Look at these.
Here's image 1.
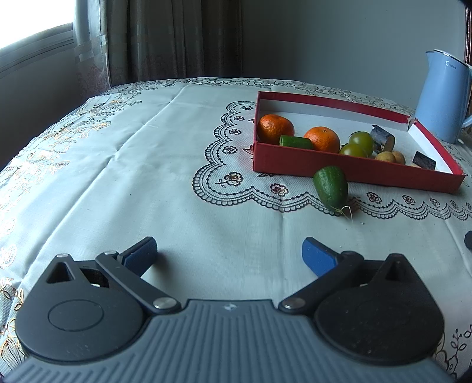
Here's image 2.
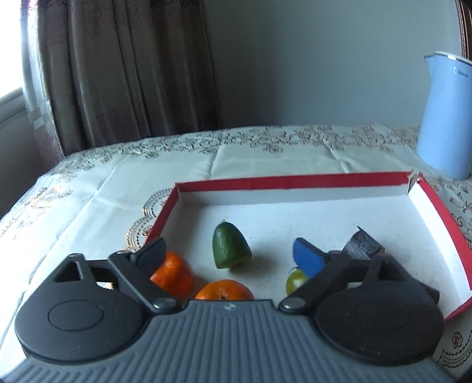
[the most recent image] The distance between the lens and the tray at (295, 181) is 24.2 centimeters.
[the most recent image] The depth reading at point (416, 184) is 21.1 centimeters.
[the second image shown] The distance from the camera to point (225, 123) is 123.3 centimeters.
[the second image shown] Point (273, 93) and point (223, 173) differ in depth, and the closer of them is point (223, 173).
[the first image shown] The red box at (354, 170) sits 19.9 centimeters from the camera.
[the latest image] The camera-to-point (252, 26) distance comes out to 85.8 centimeters.
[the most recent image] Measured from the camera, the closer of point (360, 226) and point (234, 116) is point (360, 226).
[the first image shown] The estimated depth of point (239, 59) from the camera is 116.5 centimeters.
